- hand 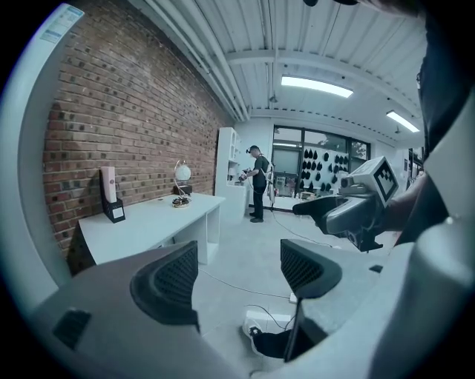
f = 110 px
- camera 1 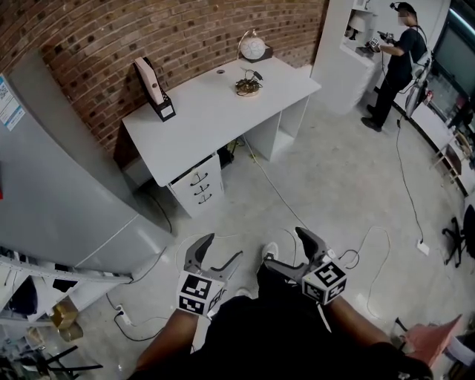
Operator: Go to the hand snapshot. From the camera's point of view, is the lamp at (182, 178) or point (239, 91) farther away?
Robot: point (239, 91)
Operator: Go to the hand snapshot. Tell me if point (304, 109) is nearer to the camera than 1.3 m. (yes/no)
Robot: no
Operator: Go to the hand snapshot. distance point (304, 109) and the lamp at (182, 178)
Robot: roughly 3.36 m
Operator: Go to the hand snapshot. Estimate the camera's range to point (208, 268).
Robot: roughly 1.06 m
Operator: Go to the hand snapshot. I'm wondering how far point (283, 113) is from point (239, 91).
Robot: roughly 1.58 m
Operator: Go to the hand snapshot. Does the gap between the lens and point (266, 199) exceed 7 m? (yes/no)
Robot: no
